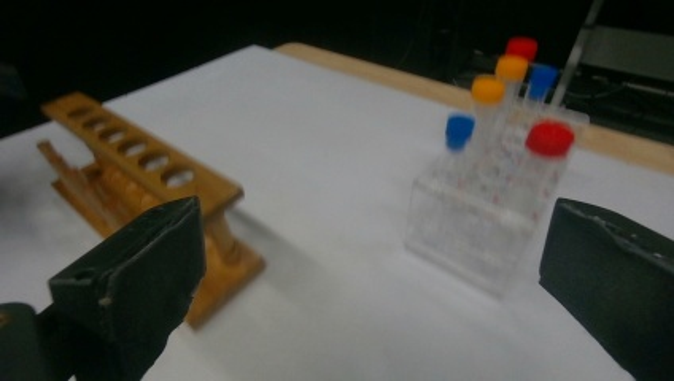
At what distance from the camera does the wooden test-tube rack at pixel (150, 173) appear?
I'd estimate 23.1 centimeters.
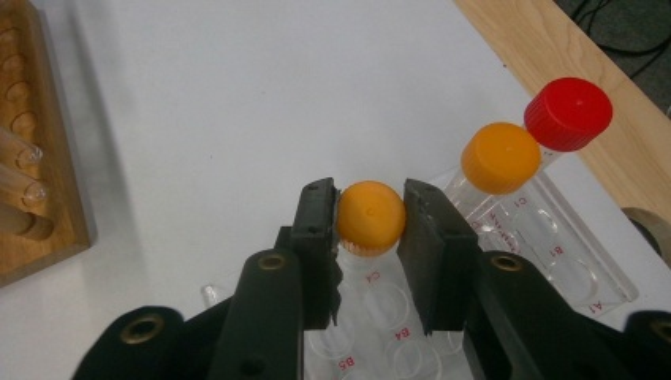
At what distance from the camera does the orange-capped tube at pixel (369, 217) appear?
I'd estimate 8.9 centimeters.
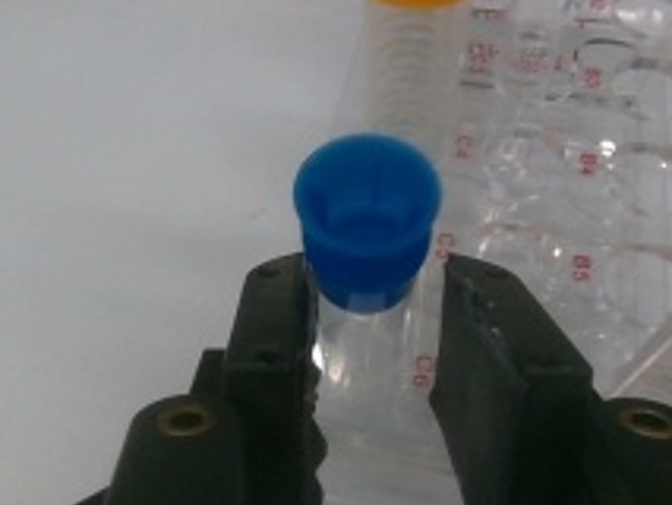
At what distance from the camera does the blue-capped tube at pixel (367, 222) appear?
I'd estimate 7.5 centimeters.
